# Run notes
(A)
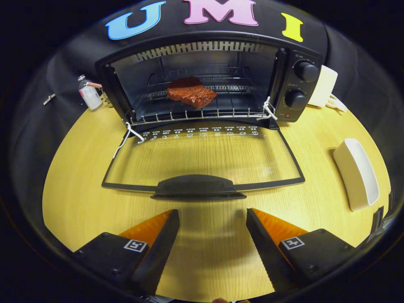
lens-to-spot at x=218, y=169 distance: 0.197 m.
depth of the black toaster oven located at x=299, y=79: 0.137 m.
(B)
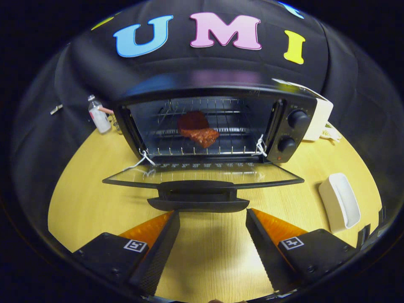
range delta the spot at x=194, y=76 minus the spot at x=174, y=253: 0.060 m.
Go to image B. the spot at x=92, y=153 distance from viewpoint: 0.389 m.
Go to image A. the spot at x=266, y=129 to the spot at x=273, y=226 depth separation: 0.148 m.
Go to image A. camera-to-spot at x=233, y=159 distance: 0.204 m.
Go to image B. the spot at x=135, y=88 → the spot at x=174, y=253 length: 0.335 m.
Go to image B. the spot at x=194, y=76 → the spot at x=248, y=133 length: 0.199 m.
